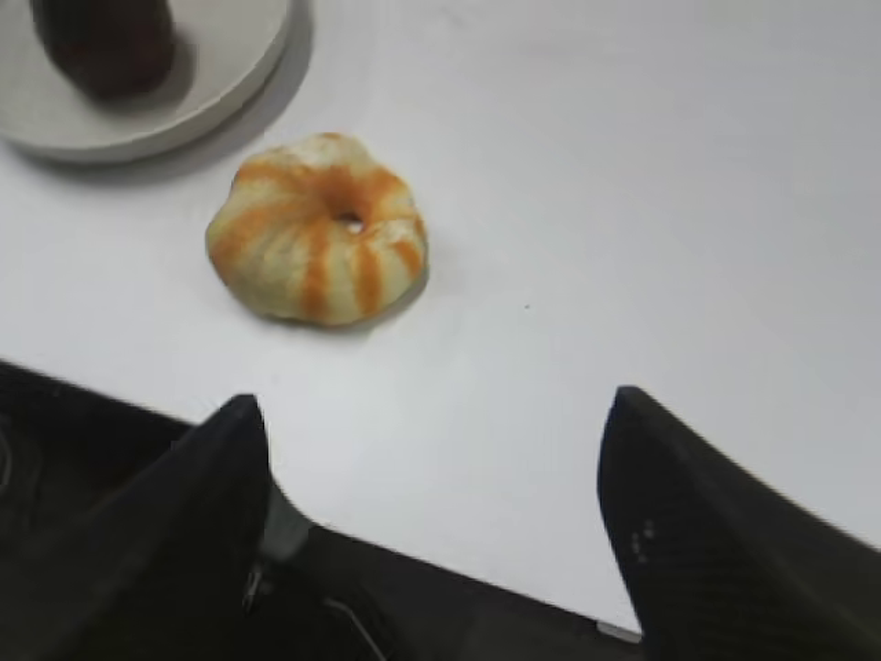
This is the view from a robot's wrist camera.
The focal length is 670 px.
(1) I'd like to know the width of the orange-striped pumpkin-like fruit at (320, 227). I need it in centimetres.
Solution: 10.5
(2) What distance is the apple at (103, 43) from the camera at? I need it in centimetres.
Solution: 35.6
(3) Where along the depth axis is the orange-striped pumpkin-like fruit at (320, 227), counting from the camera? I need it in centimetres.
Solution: 32.0
